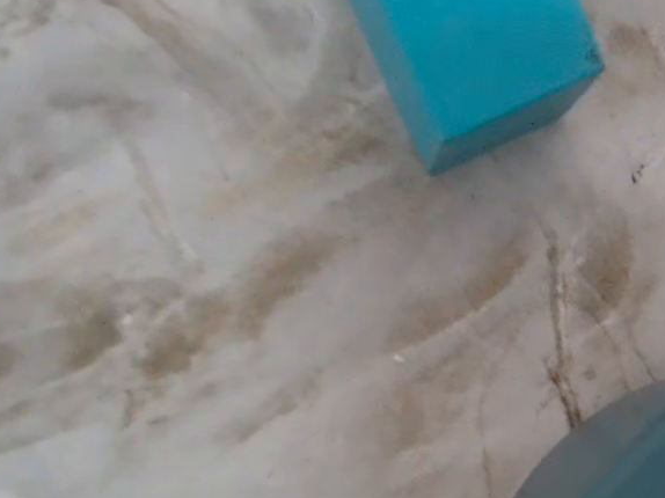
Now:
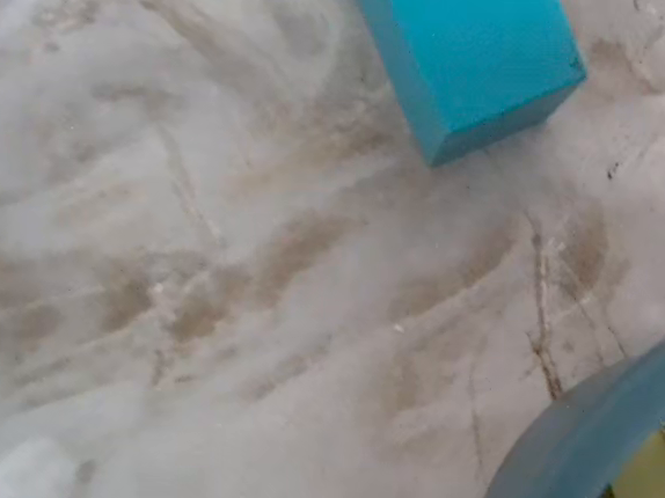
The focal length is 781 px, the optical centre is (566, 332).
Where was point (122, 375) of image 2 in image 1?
[88, 419]
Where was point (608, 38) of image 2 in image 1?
[630, 23]
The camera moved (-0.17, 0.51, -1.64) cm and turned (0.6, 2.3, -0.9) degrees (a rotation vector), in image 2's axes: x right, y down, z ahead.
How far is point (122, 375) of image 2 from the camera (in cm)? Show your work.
In image 1: (88, 419)
Lens distortion: small
Without the rotation = (88, 419) rotated by (-0.6, -2.3, 0.9) degrees = (42, 422)
Disparity in x = 42 − 122 = -80 px
Pixels from centre = 42 − 566 = -524 px
Depth = (focal length × move right − pixels from centre × move ahead) ÷ disparity = (781 × (-0.17) − (-524) × (-1.64)) ÷ (-80) = (-132.77 − 859.36) ÷ (-80) = -992.13 ÷ (-80) = 12.4 cm
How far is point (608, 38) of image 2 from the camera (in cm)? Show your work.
In image 1: (630, 23)
Lens distortion: small, but non-square pixels can throw off triangulation
Depth ≈ 14.7 cm
